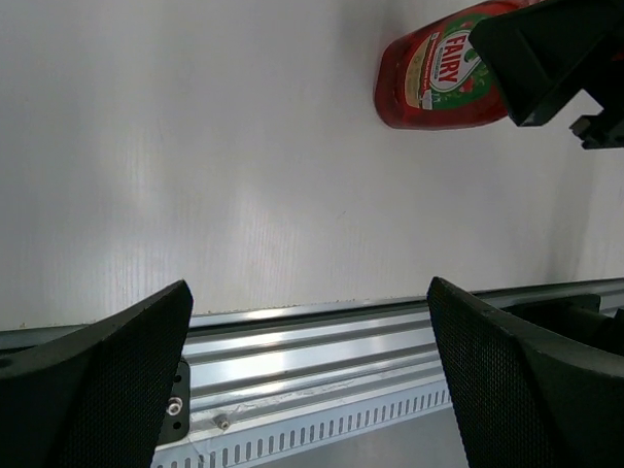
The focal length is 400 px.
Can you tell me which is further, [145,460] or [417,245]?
[417,245]

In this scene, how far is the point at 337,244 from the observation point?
376 mm

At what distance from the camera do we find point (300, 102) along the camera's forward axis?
335 mm

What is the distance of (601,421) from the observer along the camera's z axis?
58mm

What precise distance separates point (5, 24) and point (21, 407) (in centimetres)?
27.0

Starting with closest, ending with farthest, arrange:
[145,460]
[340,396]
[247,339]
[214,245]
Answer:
[145,460]
[214,245]
[247,339]
[340,396]

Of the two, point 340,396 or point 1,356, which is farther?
point 340,396

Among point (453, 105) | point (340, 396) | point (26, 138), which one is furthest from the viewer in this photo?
point (340, 396)

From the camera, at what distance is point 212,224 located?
31.7 centimetres

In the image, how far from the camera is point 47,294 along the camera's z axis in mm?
272

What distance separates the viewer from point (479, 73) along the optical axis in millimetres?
275

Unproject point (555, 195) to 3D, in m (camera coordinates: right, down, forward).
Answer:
(0.323, -0.051, 0.529)

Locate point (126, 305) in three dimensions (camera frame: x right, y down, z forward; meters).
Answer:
(-0.138, 0.053, 0.297)

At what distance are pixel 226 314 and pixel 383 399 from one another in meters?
0.21

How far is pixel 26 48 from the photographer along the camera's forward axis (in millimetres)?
246

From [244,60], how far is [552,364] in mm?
300

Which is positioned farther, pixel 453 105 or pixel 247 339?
pixel 247 339

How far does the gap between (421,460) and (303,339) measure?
0.25 m

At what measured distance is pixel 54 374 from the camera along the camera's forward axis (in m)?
0.07

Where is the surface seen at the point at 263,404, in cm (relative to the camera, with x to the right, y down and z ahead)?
(-4.5, 15.6, 36.5)

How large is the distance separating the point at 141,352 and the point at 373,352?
34.4cm

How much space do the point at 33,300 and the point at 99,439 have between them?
231 millimetres

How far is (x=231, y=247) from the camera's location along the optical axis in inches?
12.91
